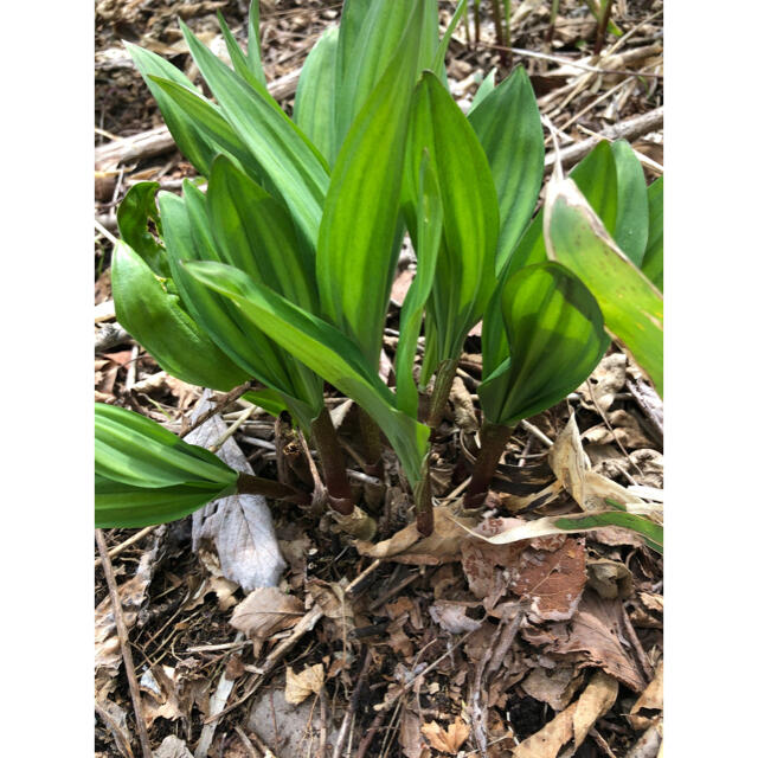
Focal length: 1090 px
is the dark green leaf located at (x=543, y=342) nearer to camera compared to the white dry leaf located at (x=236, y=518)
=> yes
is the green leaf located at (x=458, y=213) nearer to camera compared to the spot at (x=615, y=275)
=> no
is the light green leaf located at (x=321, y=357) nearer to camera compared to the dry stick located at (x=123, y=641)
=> yes
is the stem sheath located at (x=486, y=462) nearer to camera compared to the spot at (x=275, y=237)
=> no
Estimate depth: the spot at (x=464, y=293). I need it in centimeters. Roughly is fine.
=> 54 cm
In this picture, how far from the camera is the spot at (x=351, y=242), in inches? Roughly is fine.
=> 20 in
